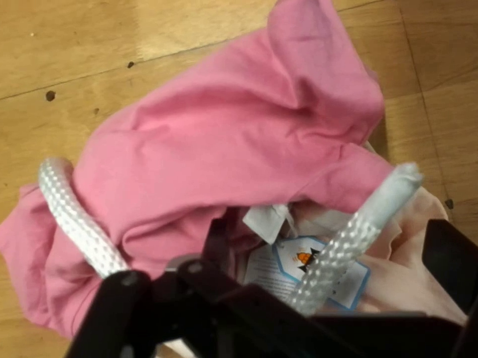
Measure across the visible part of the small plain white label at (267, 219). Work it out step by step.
Real size ≈ 1.8 cm
Edges: (255, 232), (282, 204)
Size in the image = √((282 - 255)² + (232 - 204)²) = 39 px
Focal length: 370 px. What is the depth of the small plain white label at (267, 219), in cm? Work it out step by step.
Distance = focal length · real size / size in the image = 370 · 1.8 / 39 = 17.1 cm
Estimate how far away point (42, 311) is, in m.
0.273
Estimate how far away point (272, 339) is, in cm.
7.9
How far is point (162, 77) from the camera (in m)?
0.295
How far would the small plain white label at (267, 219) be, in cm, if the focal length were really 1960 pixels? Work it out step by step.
Distance = focal length · real size / size in the image = 1960 · 1.8 / 39 = 90.5 cm
